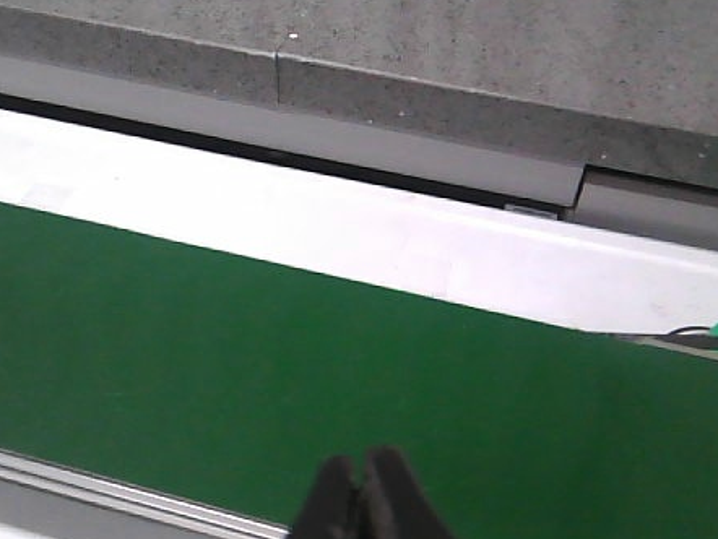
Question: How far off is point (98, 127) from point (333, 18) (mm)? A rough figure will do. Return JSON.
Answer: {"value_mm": 211}

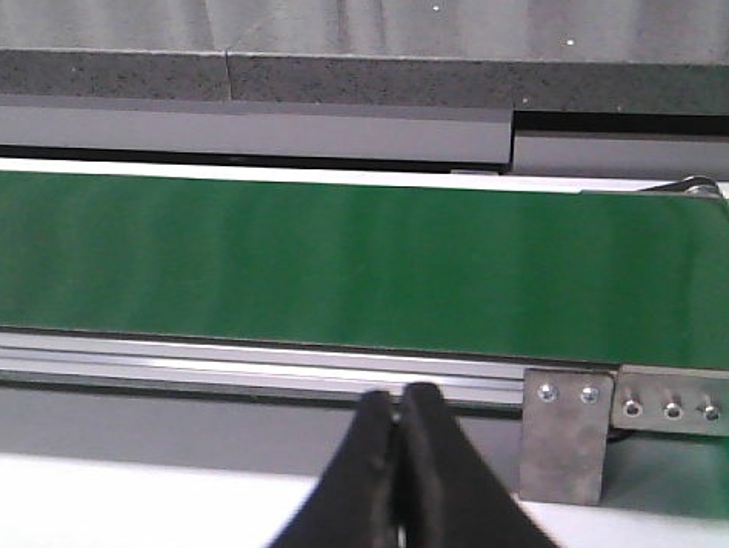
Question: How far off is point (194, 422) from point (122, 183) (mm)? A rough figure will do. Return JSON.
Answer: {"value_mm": 148}

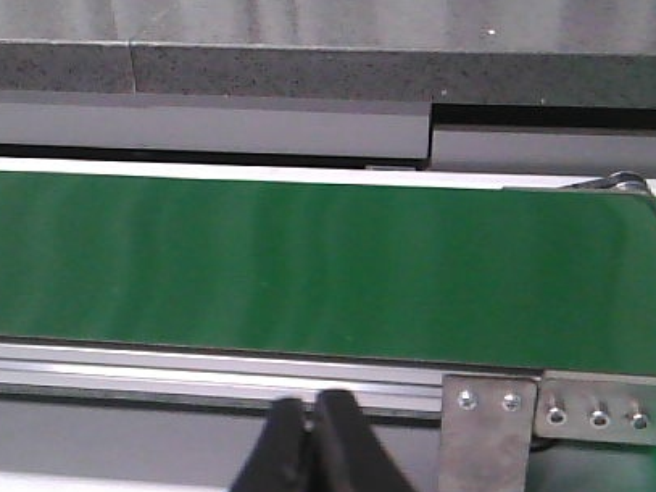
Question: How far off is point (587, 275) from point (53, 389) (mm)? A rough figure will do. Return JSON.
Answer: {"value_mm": 227}

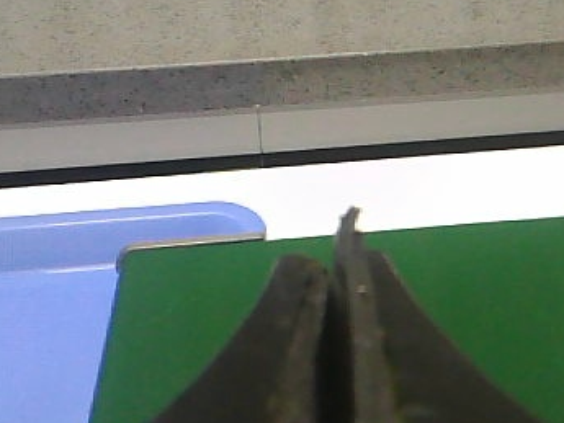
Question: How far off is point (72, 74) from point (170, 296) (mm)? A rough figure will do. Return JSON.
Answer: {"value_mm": 225}

